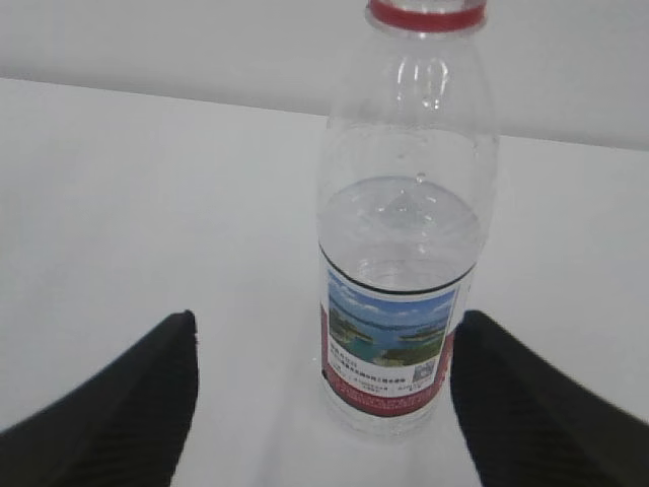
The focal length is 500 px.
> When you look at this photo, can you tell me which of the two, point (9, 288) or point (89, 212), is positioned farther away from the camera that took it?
point (89, 212)
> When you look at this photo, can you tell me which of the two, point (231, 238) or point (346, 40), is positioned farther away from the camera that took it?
point (346, 40)
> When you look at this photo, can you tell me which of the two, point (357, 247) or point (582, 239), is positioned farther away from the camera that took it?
point (582, 239)
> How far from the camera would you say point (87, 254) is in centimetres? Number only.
36
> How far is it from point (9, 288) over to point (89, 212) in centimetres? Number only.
8
